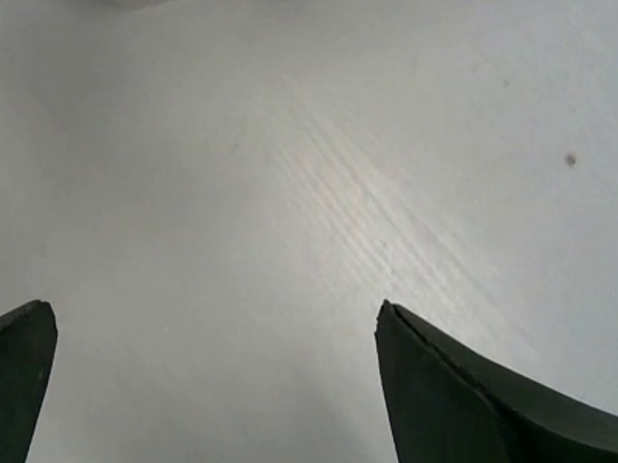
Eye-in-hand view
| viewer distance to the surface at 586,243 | 13 inches |
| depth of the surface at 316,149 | 14 inches |
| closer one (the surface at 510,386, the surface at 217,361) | the surface at 510,386 |
